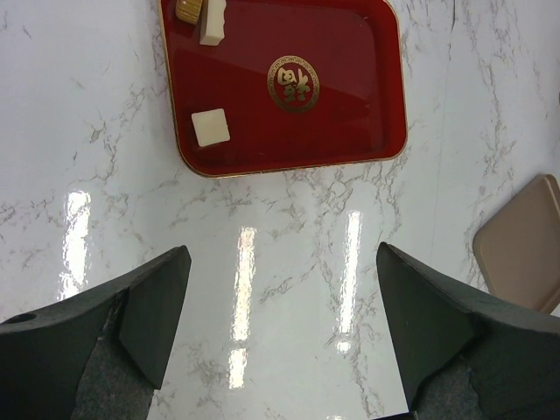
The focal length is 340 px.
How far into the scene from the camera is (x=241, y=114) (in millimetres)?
311

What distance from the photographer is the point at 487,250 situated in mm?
453

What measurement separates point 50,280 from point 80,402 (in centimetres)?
23.0

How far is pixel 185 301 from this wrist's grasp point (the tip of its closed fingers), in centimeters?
18.4

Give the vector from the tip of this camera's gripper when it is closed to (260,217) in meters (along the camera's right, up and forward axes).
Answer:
(-0.022, 0.013, 0.176)

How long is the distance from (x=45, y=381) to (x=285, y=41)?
33.0cm

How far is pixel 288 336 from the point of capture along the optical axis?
34.2 cm

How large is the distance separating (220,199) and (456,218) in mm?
300

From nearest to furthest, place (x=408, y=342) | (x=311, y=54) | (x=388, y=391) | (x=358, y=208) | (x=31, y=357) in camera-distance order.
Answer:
1. (x=31, y=357)
2. (x=408, y=342)
3. (x=311, y=54)
4. (x=358, y=208)
5. (x=388, y=391)

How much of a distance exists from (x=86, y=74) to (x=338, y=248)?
27.4 cm

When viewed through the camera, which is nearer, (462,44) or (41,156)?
(41,156)

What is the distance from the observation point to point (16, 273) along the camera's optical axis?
0.251m

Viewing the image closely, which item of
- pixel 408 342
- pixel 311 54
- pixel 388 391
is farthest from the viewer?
pixel 388 391

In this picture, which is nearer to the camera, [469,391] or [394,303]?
[469,391]

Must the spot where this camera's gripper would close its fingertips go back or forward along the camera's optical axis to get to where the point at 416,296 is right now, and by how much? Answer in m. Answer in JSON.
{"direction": "back", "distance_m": 0.045}

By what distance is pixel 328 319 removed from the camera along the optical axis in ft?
1.182

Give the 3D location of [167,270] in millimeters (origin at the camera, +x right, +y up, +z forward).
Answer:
(-42, -21, 123)

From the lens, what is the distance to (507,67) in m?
0.456

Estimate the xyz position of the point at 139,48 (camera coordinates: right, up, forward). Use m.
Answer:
(-0.119, 0.133, 0.277)

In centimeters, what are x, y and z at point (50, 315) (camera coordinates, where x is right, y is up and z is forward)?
(-5.3, -2.3, 7.6)

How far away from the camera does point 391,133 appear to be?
1.227 ft

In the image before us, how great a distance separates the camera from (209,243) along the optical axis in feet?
1.007

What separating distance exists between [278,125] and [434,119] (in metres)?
0.204

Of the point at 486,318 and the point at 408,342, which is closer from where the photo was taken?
the point at 486,318

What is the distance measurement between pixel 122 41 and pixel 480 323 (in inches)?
12.13

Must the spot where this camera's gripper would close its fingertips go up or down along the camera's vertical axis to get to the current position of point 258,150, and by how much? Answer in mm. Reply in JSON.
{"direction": "up", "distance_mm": 75}

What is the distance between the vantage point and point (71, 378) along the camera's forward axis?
69 mm
